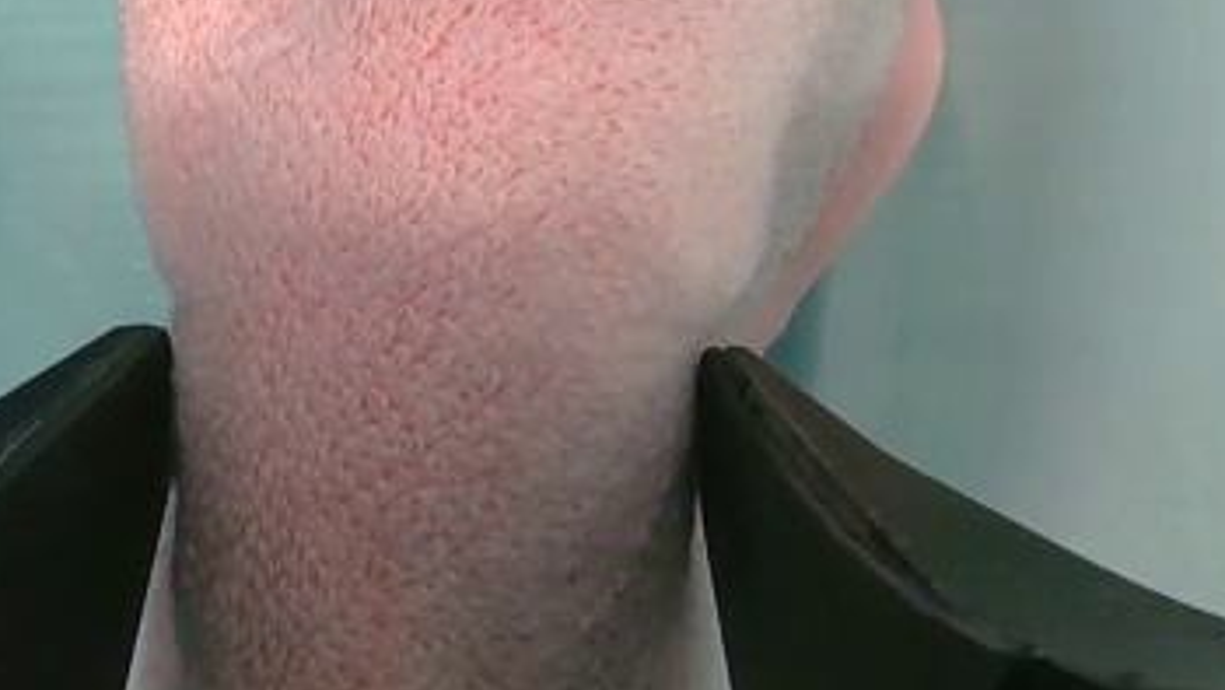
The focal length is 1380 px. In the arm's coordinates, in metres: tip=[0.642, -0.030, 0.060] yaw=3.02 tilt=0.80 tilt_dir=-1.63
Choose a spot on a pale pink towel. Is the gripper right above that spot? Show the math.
Pale pink towel: pixel (533, 36)
Going straight down, the gripper lands at: (429, 370)
Error right in the image ≈ 0.012 m
Error up in the image ≈ 0.035 m
Image right, in the arm's axes = (cos(yaw), sin(yaw)) = (cos(3.02), sin(3.02)) = (-0.993, 0.121)
Image up, in the arm's axes = (-sin(yaw), cos(yaw)) = (-0.121, -0.993)
Move = error right * image right + error up * image up = 0.012 * (-0.993, 0.121) + 0.035 * (-0.121, -0.993) = (-0.016, -0.033) m
New position = tip + move = (0.642, -0.030) + (-0.016, -0.033) = (0.626, -0.063) m
Distance to move = sqrt((-0.016)^2 + (-0.033)^2) = 0.037 m
Lined up (within 0.02 m)? 0.037 >= 0.02, so no
